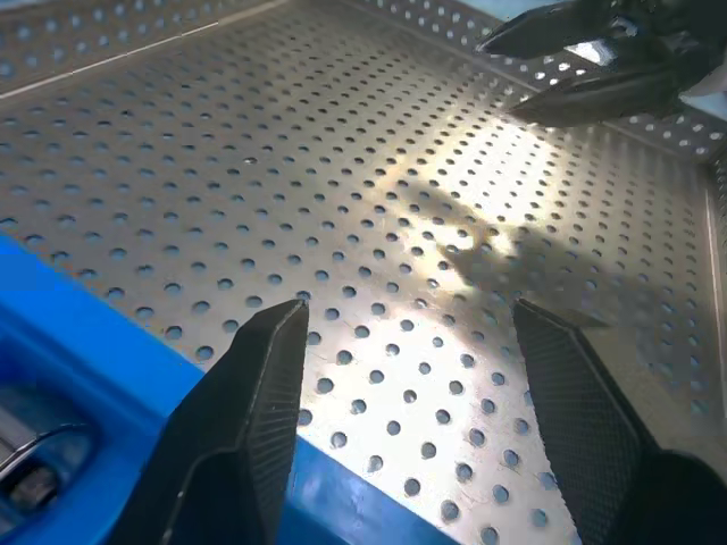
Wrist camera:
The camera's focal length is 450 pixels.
### What is the true 3D distance from the spot at (567, 158) to the spot at (536, 173) (centimetres)? Leave out the unit.
4.4

### What is the true 3D distance from the spot at (425, 23) to the spot at (170, 160) (centimetres)? Leave out the unit.
30.7

### What is the true 3D distance from the spot at (619, 27) to the spot at (333, 487) (centimetres)? Leave out the unit.
25.1

### Guess how far the spot at (170, 160) is from the lens. (Unit: centimetres) Leave out the unit.
24.5

### Which of the spot at (425, 23) and the spot at (567, 158) is the camera farther from?
spot at (425, 23)

### Determine whether the spot at (619, 27) or the spot at (333, 487) is closer to the camera.
spot at (333, 487)

